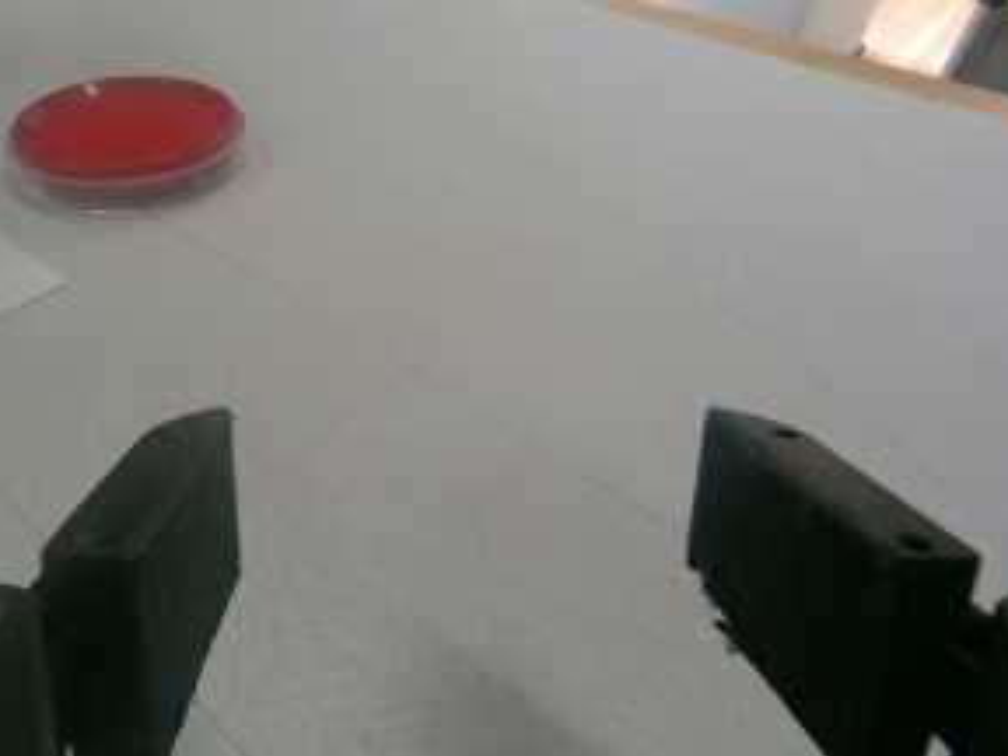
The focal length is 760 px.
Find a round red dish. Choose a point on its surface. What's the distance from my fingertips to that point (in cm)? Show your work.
Where the fingertips would meet: at (458, 463), depth: about 11.2 cm
Round red dish: at (124, 141), depth: about 25.5 cm
Ahead = object depth - fingertip depth = 25.5 - 11.2 = 14.3 cm
Right of the fingertips: about -10.1 cm
Down from the fingertips: about -10.0 cm
Distance = sqrt(ahead^2 + right^2 + down^2) = sqrt(14.3^2 + (-10.1)^2 + (-10.0)^2) = 20.2 cm
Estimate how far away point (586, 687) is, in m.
0.136
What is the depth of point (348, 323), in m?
0.208
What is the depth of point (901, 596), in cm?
6.4
